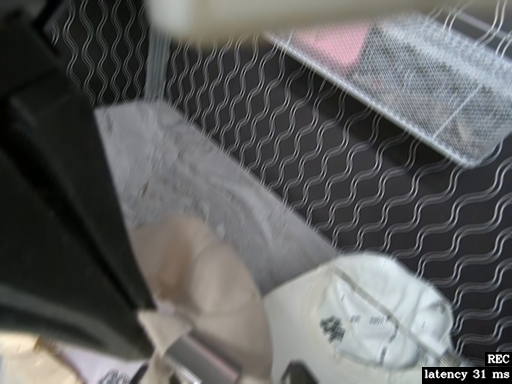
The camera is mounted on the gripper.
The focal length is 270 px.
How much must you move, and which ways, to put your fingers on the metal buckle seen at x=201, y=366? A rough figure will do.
Left by 1 centimetre, up by 2 centimetres, back by 1 centimetre.

